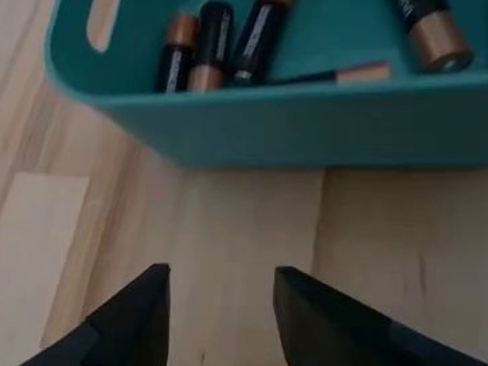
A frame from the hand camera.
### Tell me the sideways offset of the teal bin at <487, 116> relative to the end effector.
right 59 mm

